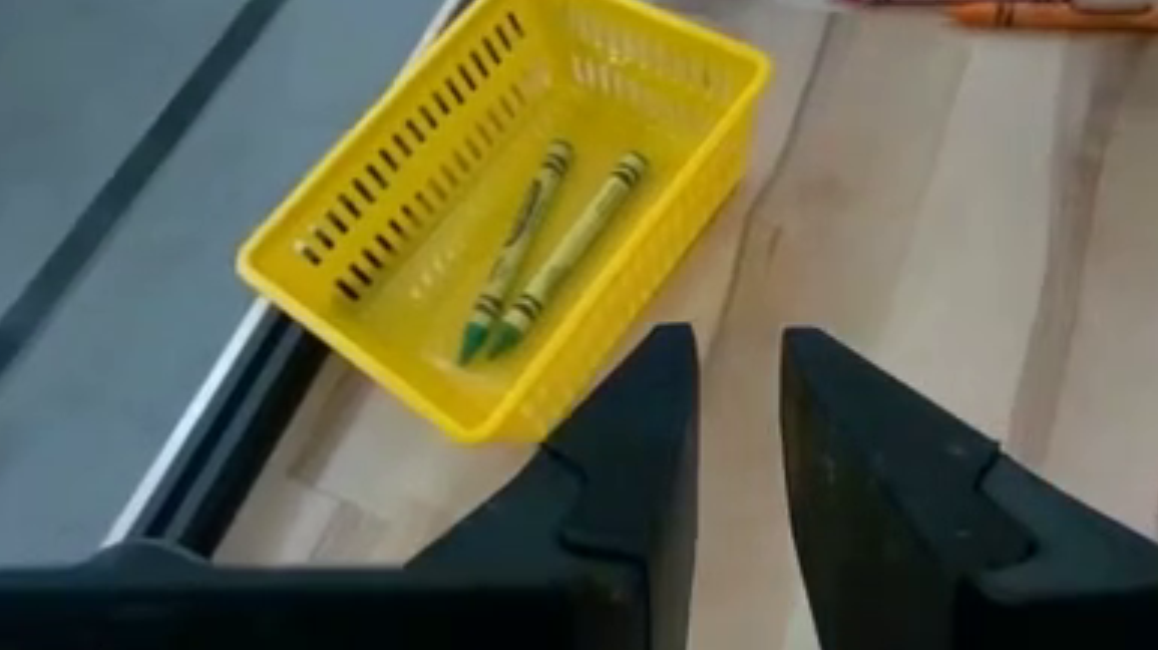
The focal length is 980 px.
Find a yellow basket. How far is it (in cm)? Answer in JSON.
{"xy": [566, 64], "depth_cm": 38.0}
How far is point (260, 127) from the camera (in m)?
1.56
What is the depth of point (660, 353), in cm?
9.6
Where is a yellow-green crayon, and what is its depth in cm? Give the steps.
Position in the image: (527, 308)
Edges: (493, 352), (639, 157)
Size in the image = sqrt((639 - 493)^2 + (352 - 157)^2) = 244 px
Actual size: about 8.8 cm
Distance = focal length * actual size / size in the image = 980 * 8.8 / 244 = 35.3 cm
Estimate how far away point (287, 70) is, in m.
1.62
